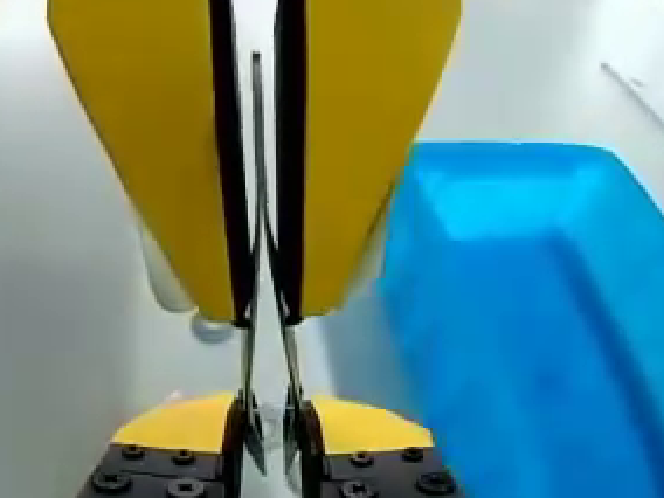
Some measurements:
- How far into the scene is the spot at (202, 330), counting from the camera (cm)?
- 17.2 cm
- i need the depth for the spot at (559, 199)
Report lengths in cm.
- 21.5 cm
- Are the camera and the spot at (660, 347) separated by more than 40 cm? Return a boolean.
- false
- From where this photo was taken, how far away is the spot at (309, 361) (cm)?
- 17.3 cm
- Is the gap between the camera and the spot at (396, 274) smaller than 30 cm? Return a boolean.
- true
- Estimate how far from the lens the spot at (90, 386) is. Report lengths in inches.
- 5.8 in
